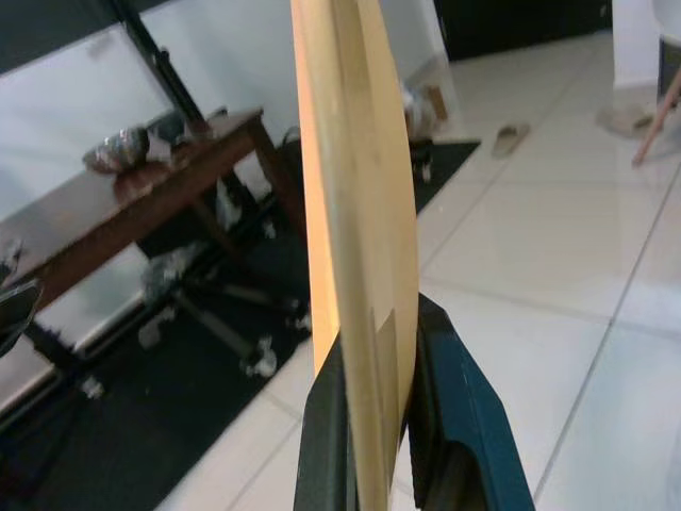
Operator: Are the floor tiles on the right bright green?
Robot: No, they're white.
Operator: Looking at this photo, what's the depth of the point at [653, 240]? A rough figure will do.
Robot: 100 cm
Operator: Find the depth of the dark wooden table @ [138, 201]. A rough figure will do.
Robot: 78 cm
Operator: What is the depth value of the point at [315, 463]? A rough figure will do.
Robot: 7 cm
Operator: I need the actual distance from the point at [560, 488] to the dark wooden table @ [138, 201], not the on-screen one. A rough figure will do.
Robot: 87 cm
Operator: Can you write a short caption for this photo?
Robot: A gripper holds a yellowish item upright above a shiny tiled floor.
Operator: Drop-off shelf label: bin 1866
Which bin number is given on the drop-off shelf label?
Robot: The drop-off shelf label gives bin 1866.
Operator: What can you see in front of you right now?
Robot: I see a tan, thin-edged object between dark gripper fingers, with a wooden table on a black mat to the left and pale floor tiles to the right.
